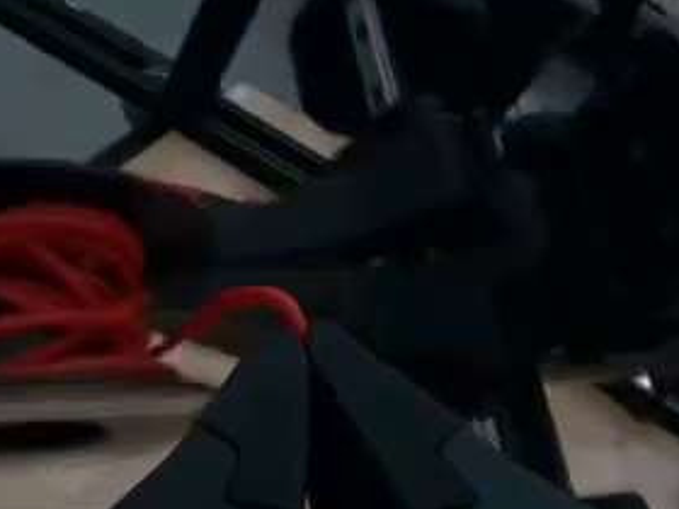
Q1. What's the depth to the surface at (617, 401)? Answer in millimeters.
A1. 670 millimeters, roughly.

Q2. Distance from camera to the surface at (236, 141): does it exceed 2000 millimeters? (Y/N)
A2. N

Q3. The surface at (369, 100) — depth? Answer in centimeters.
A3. I'd say 22.3 centimeters.

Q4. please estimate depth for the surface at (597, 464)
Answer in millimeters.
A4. The camera is 585 millimeters from the surface at (597, 464).

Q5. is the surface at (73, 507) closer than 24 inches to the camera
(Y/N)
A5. Y

